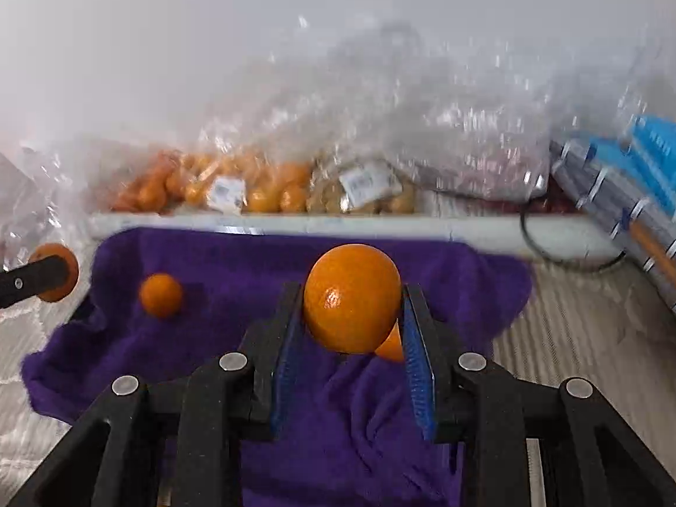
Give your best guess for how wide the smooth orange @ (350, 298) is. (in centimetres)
3.0 cm.
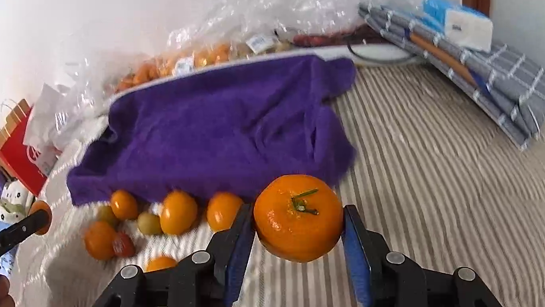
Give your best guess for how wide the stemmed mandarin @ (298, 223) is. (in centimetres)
4.1 cm.
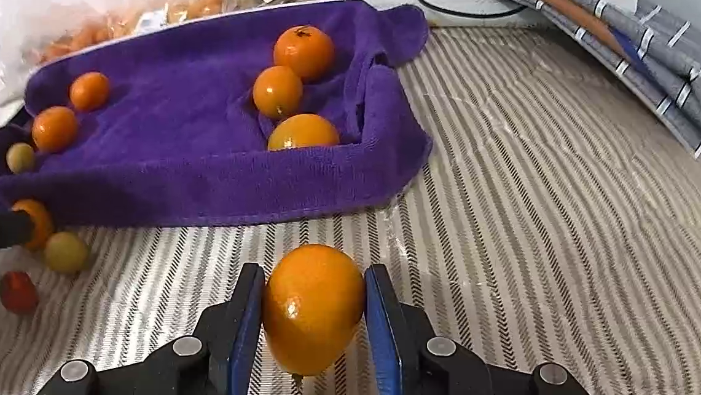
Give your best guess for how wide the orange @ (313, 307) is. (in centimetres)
2.8 cm.
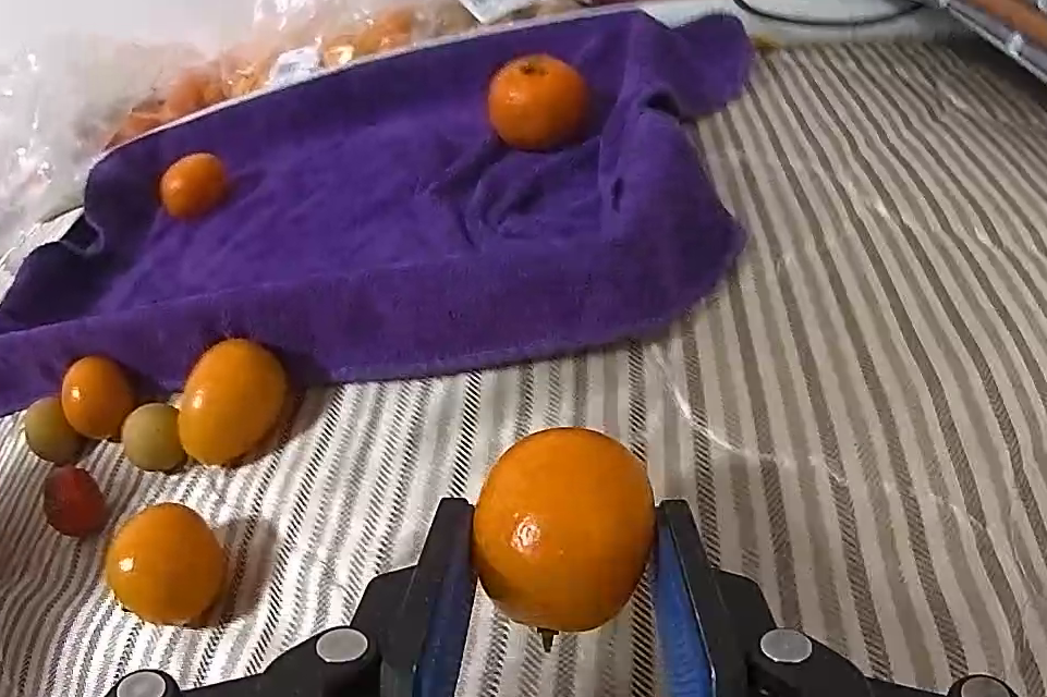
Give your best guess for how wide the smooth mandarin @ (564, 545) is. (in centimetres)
3.0 cm.
